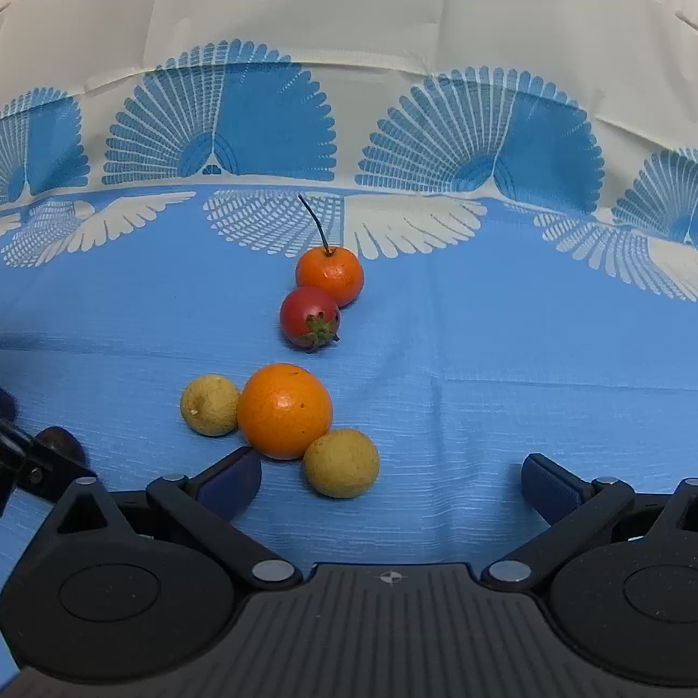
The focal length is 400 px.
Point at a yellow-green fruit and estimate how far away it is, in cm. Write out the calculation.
Location: (341, 464)
Opposite edges: (308, 481), (375, 447)
Size in pixels = sqrt((375 - 308)**2 + (481 - 447)**2) = 75 px
True size ~ 2.7 cm
Distance = focal length * true size / size in pixels = 400 * 2.7 / 75 = 14.4 cm
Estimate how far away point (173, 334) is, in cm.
19.7
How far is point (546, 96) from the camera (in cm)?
32.9
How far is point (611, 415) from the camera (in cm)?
17.6
